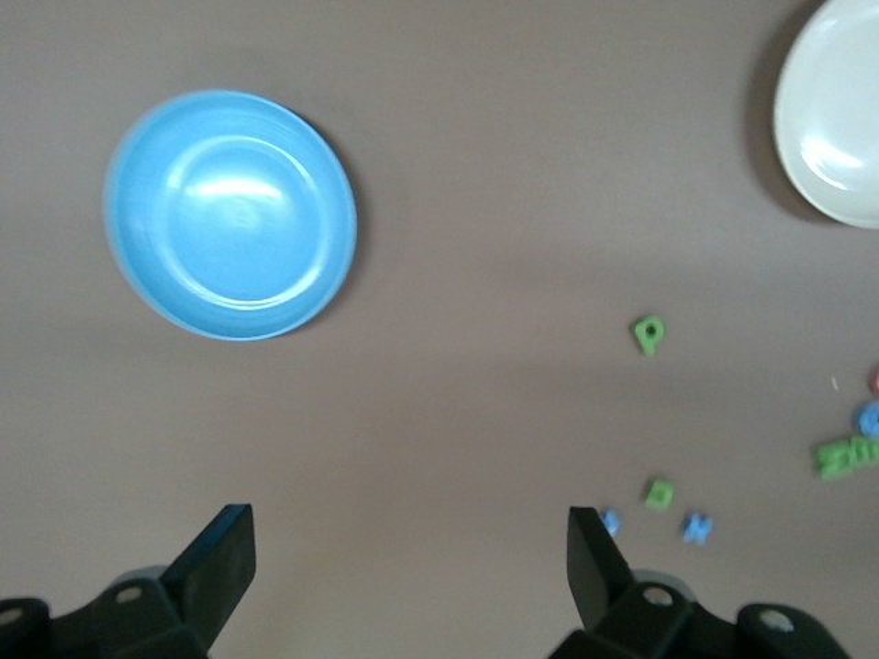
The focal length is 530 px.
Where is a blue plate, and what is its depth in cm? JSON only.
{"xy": [230, 213], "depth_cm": 45.1}
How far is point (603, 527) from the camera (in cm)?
13.5
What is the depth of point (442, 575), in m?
0.542
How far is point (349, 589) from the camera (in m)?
0.541
